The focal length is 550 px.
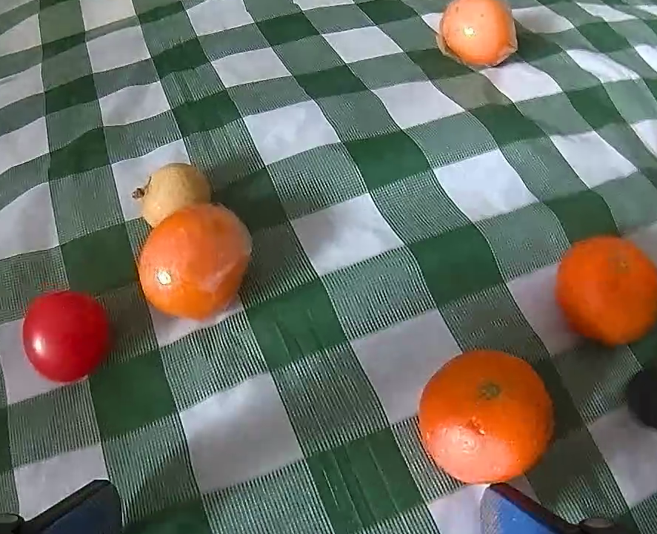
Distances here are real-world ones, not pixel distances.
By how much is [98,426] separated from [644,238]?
0.690 ft

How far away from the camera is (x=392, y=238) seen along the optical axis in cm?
19.1

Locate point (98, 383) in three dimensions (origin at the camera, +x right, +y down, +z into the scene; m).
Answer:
(-0.074, 0.036, 0.164)

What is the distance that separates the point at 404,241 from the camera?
191 mm

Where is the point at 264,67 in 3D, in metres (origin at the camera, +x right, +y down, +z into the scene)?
(-0.029, -0.097, 0.252)

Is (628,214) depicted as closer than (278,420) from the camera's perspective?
No

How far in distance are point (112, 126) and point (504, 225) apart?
169 millimetres

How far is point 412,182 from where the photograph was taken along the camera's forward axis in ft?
0.677

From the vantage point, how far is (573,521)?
13.4cm

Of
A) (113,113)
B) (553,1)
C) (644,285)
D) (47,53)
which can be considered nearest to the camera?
(644,285)

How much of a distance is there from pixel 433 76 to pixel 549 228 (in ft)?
0.320

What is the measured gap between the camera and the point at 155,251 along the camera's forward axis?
0.540 ft

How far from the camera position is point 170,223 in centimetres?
16.8

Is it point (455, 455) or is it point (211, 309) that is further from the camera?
point (211, 309)

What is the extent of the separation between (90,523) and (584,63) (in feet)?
0.975

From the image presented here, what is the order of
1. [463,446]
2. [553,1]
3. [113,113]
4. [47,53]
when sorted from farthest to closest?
[553,1], [47,53], [113,113], [463,446]

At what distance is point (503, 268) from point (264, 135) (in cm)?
10.8

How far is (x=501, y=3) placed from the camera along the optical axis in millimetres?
239

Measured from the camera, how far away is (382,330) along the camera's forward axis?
17.1 cm

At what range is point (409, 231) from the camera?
0.193m

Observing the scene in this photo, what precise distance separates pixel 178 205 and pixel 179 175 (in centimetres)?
1.2

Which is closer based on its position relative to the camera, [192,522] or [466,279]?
[192,522]

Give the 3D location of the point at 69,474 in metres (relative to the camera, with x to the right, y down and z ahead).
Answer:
(-0.078, 0.060, 0.144)
